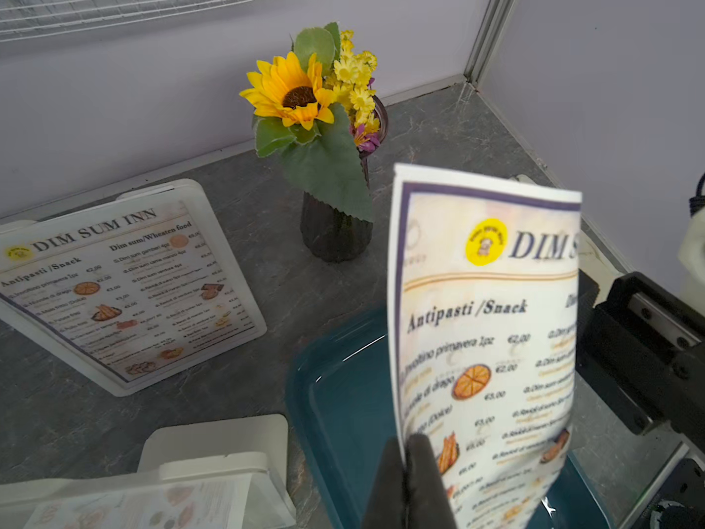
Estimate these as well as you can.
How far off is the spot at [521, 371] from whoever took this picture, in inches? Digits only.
4.5
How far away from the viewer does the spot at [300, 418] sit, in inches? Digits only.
14.2
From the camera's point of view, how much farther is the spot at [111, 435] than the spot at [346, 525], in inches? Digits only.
2.9
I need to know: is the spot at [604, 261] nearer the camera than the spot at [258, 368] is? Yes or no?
No.
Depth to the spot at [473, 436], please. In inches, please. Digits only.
4.6
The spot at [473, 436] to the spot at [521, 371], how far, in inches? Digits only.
1.1
